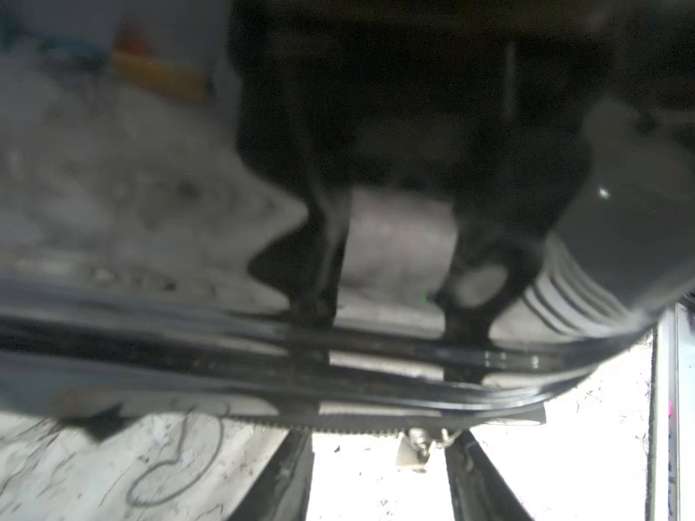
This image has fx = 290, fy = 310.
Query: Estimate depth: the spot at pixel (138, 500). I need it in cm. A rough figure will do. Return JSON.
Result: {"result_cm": 16}
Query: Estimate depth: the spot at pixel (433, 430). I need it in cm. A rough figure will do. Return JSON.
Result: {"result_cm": 7}
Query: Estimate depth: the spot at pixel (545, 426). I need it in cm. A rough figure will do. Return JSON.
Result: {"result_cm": 21}
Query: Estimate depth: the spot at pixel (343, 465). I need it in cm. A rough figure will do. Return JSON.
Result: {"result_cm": 18}
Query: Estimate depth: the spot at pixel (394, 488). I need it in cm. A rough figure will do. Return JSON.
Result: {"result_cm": 18}
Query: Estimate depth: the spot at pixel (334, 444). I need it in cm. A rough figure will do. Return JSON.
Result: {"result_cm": 18}
